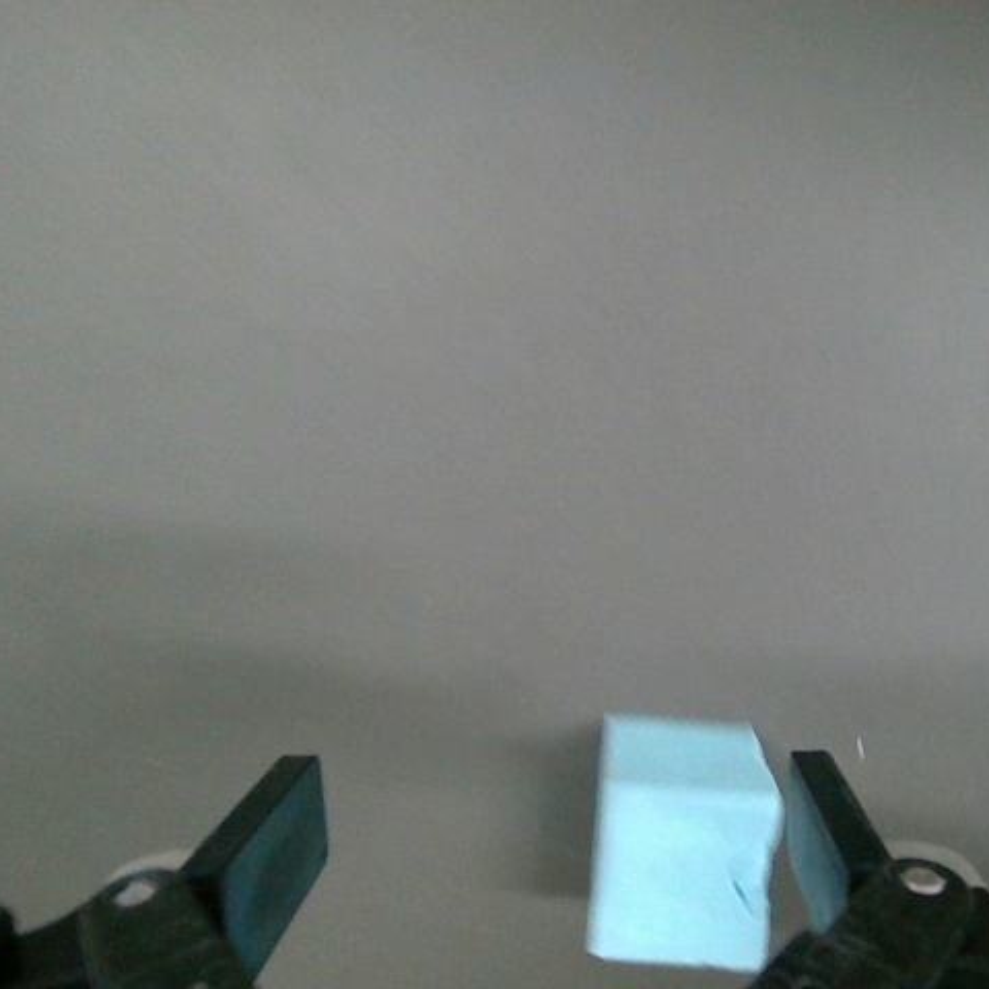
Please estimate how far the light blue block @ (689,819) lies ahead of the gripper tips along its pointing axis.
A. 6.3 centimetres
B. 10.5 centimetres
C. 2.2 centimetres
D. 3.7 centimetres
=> B
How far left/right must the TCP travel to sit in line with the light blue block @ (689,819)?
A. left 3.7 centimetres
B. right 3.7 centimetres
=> B
